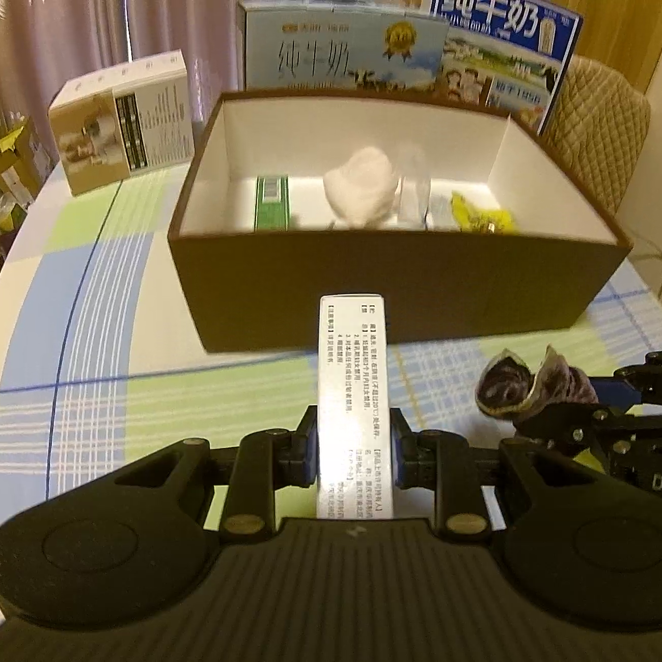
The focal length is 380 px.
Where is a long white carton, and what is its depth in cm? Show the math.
Position in the image: (352, 386)
Endpoints: (318, 406), (388, 406)
Size in the image = 388 − 318 = 70 px
Physical size ≈ 2.5 cm
Depth = focal length × physical size ÷ size in the image = 380 × 2.5 ÷ 70 = 13.6 cm
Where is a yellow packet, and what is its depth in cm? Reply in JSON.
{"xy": [480, 217], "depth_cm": 41.2}
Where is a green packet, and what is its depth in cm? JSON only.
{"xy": [271, 201], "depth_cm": 31.1}
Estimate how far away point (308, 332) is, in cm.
27.5
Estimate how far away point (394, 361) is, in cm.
30.1
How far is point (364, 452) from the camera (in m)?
0.128
